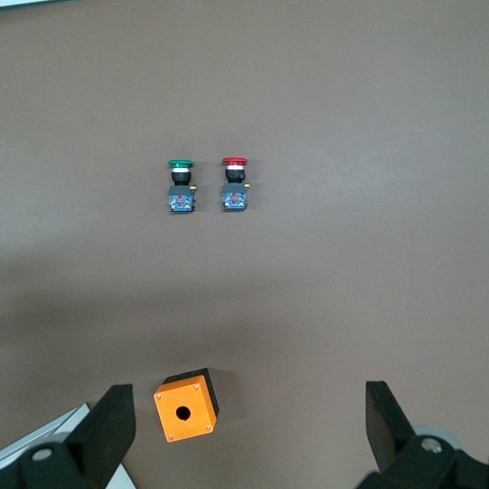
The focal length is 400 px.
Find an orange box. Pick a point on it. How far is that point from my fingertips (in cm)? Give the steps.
Where the fingertips would meet: at (250, 389), depth ≈ 16.4 cm
Orange box: at (187, 405), depth ≈ 58.2 cm
Ahead = object depth − fingertip depth = 58.2 − 16.4 = 41.8 cm
Right of the fingertips ≈ -12.0 cm
Down from the fingertips ≈ 17.7 cm
Distance = √(ahead² + right² + down²) = √(41.8² + (-12.0)² + 17.7²) = 47.0 cm
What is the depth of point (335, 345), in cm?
63.4
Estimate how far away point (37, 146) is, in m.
0.62
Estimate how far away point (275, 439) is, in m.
0.65
